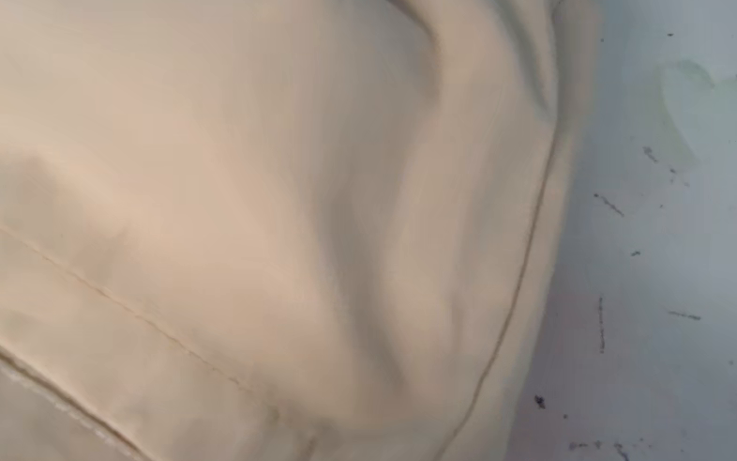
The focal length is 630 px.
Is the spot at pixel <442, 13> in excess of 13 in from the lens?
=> No
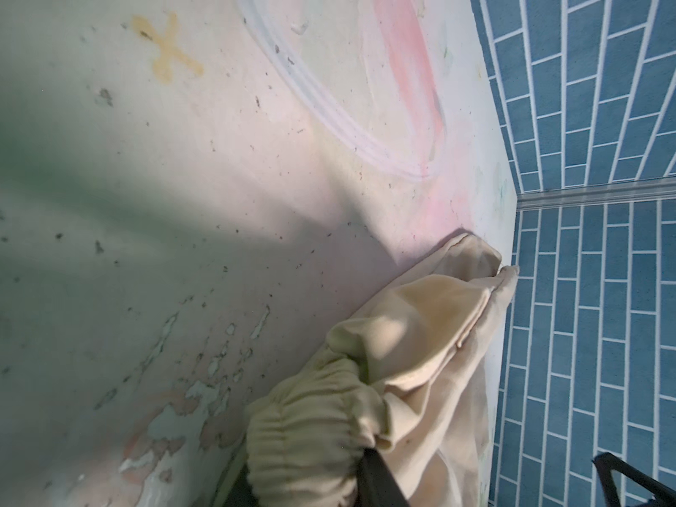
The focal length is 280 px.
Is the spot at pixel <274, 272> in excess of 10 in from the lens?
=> No
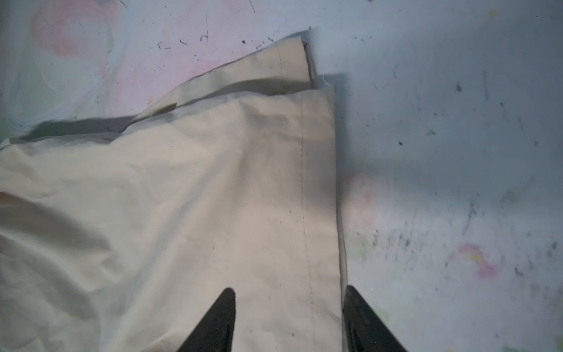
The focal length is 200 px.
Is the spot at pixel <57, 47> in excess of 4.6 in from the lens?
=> Yes
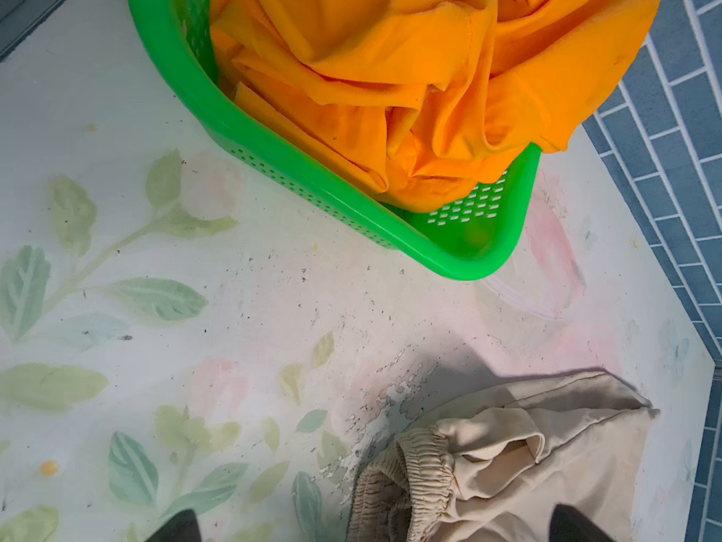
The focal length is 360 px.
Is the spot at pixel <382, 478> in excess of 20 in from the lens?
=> No
